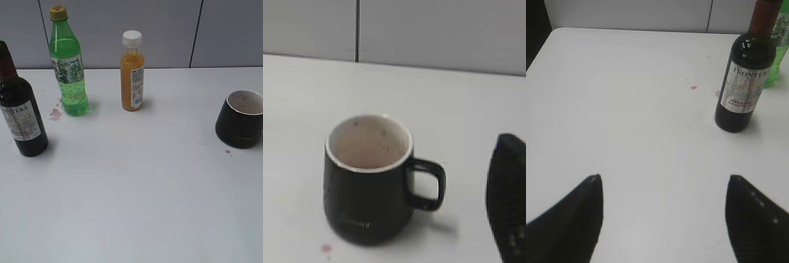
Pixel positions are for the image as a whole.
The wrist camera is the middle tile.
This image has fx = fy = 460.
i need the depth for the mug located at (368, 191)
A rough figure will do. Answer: ~39 centimeters
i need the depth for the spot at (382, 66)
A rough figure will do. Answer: ~67 centimeters
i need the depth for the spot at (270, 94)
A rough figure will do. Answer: ~61 centimeters
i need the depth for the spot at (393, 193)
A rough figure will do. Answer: ~41 centimeters
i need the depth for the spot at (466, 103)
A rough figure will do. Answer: ~61 centimeters
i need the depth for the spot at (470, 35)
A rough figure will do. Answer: ~63 centimeters
